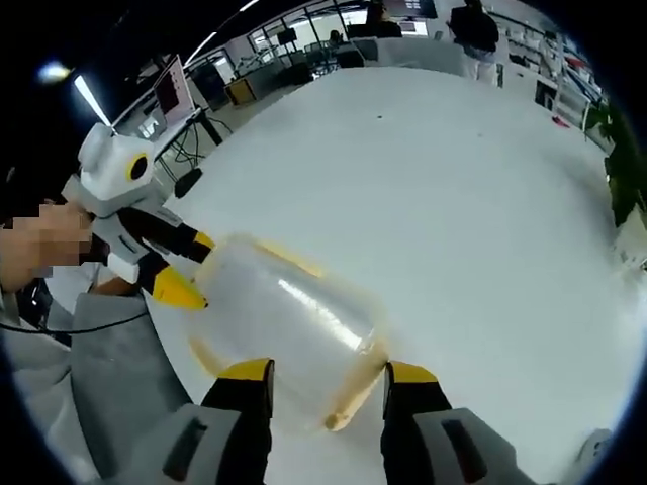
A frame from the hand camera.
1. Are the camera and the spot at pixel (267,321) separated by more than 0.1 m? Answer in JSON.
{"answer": true}
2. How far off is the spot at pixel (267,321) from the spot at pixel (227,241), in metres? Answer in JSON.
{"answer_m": 0.155}
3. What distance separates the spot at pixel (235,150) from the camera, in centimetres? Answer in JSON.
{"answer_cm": 49.3}
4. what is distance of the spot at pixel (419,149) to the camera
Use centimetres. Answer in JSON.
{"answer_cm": 28.7}
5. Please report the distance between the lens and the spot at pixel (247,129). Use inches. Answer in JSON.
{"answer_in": 21.8}
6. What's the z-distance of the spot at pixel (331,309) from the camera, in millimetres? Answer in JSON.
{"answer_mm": 204}
